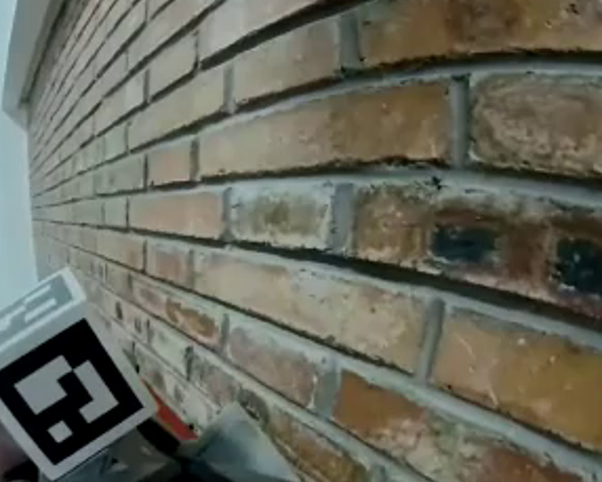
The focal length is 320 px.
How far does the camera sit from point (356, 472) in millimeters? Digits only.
206
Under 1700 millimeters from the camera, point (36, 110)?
Yes
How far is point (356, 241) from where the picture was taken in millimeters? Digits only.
214
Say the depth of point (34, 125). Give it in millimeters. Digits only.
1154
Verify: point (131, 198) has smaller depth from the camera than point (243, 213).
No
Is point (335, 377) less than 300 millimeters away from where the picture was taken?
Yes
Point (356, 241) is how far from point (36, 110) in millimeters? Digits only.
1585
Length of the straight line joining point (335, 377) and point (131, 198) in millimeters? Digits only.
386
